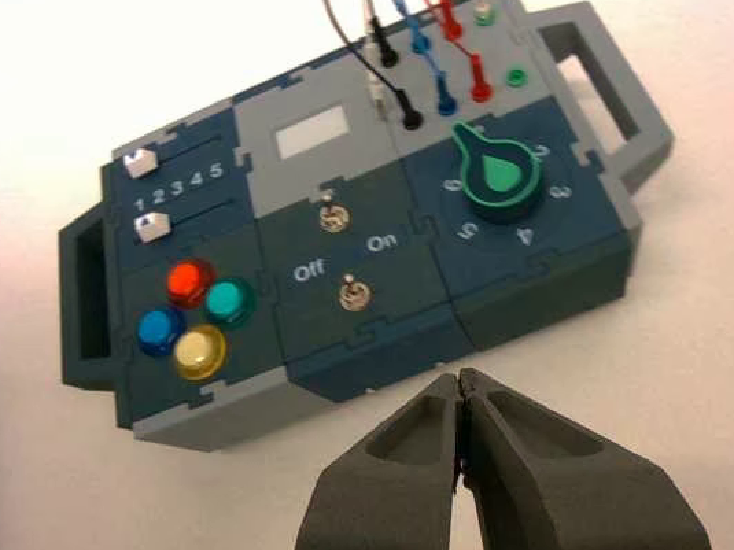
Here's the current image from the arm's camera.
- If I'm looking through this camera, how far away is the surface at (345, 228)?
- 35.3 centimetres.
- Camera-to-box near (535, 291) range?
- 30.6 centimetres.
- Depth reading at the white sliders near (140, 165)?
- 41.7 centimetres.
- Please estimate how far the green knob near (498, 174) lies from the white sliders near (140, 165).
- 25.0 centimetres.
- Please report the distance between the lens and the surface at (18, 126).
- 61.9 centimetres.
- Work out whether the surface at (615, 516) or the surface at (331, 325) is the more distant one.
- The surface at (331, 325).
